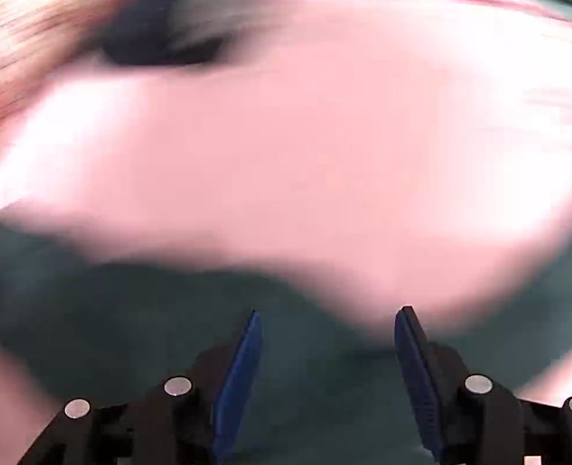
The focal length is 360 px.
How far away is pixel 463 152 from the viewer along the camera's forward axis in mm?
263

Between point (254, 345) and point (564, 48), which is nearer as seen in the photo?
point (254, 345)

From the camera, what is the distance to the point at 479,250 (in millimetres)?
223

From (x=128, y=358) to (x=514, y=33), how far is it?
511mm

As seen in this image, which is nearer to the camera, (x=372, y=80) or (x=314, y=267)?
(x=314, y=267)

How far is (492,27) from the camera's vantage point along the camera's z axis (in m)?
0.330

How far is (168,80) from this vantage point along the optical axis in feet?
1.171

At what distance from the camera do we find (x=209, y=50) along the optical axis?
337mm

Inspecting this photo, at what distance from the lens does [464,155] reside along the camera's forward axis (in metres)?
0.261

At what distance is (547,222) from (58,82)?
0.611m

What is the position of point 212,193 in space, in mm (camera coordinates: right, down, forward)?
(-58, -30, 276)

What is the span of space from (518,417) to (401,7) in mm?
449

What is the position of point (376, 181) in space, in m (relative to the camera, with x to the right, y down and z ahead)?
(0.067, -0.039, 0.261)

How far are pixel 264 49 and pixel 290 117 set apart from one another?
118 millimetres

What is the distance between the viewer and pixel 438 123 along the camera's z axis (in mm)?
279

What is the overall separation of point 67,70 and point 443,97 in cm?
51.1

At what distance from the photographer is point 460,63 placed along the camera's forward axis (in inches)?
12.23

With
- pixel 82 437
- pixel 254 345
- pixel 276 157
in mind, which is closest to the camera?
pixel 82 437

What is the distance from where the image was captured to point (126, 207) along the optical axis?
0.282 meters

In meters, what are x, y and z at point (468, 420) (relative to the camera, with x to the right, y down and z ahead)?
(0.039, 0.042, 0.064)

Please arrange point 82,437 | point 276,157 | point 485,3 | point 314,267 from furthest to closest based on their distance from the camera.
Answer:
point 485,3
point 276,157
point 314,267
point 82,437

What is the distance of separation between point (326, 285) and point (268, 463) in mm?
117

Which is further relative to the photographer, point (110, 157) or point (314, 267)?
point (110, 157)
